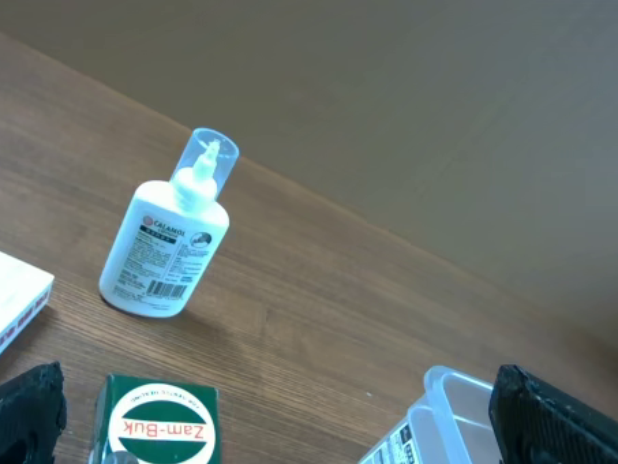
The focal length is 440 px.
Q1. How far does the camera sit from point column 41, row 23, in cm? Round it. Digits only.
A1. 51

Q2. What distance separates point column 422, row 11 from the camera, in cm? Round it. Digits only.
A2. 52

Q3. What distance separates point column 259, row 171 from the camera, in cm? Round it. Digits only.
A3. 60

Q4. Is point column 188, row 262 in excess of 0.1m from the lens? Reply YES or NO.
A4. YES

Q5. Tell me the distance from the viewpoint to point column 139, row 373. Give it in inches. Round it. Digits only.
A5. 11

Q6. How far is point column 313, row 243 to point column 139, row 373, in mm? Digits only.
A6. 285

